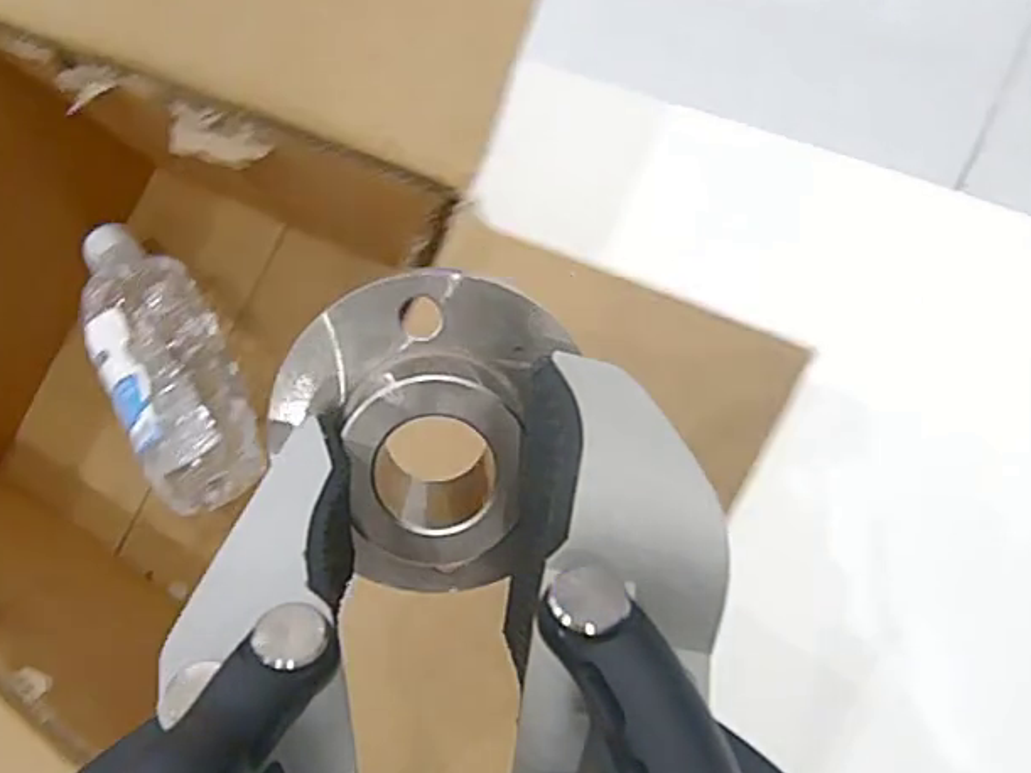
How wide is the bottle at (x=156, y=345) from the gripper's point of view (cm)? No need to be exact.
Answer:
Around 7 centimetres, I'd say.
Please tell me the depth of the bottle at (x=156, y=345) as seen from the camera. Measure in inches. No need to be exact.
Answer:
Its depth is about 17 inches.
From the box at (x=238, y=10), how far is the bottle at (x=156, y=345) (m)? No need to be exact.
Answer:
I get 0.20 metres.
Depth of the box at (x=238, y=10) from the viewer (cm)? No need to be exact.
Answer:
30 centimetres from the camera.
